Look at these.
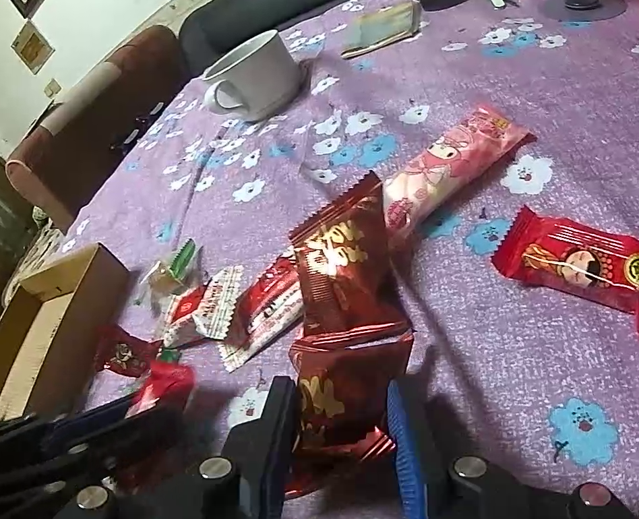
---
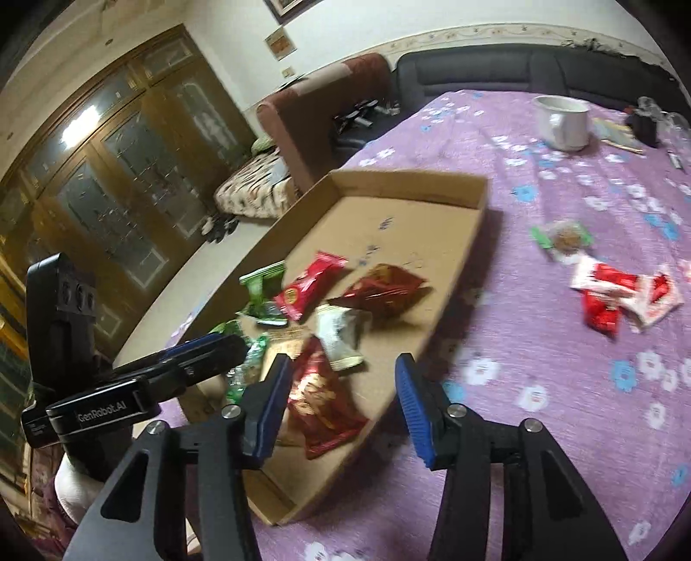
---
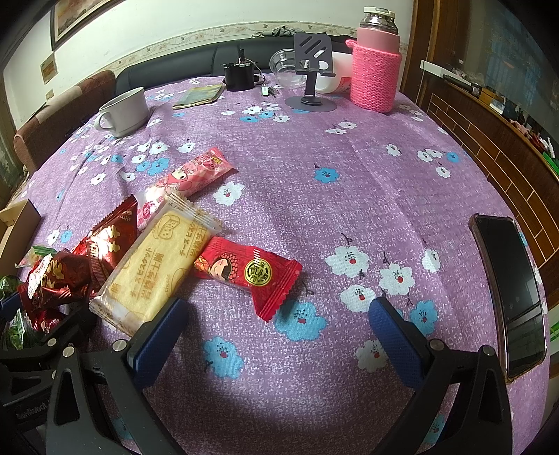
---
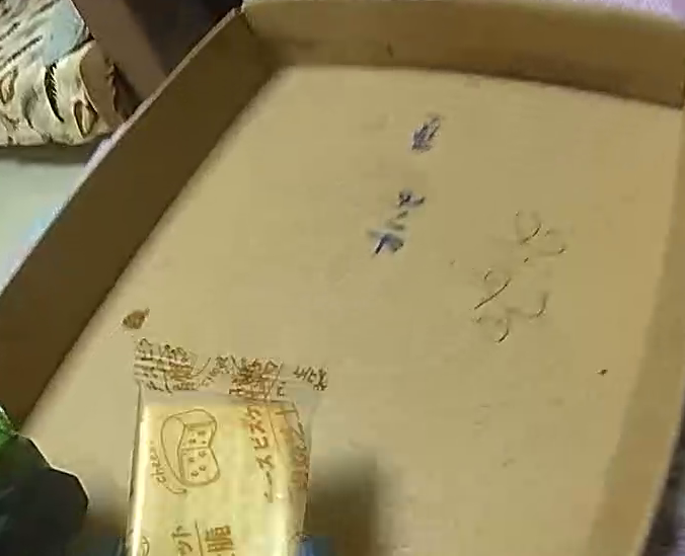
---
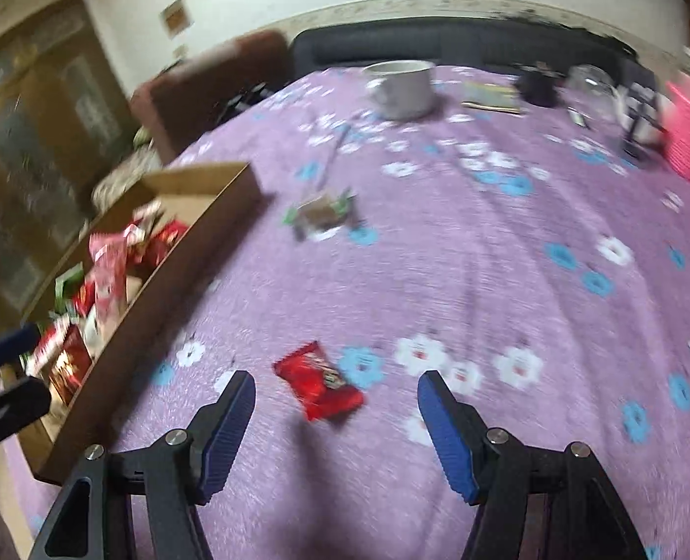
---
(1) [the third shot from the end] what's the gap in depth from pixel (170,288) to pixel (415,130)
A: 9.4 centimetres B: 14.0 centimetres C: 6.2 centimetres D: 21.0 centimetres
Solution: B
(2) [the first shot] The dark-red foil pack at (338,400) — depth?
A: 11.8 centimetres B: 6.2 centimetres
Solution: A
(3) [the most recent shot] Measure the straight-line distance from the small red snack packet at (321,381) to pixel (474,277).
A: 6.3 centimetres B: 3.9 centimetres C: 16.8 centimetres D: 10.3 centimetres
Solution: D
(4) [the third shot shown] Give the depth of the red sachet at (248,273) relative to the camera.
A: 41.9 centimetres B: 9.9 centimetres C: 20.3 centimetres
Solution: B
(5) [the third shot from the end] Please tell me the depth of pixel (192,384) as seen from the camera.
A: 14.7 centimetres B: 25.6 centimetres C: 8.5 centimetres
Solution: C
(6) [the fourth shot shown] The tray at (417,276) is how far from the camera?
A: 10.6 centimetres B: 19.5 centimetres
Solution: B
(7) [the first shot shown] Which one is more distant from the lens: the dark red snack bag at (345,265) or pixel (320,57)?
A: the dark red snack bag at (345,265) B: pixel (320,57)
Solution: B
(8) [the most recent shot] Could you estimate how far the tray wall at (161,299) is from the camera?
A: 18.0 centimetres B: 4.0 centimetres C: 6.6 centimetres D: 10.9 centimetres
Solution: A
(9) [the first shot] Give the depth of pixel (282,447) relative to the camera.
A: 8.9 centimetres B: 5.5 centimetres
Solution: A
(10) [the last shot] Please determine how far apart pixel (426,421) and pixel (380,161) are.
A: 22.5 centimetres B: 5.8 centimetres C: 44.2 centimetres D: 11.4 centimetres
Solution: A
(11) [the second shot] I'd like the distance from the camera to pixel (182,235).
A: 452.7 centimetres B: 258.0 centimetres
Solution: B
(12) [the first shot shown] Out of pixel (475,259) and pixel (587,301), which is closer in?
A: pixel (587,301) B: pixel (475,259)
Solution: A
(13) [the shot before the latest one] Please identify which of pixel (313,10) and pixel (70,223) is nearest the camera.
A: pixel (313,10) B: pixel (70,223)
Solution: B
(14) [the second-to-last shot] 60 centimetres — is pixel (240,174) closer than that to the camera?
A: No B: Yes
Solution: B
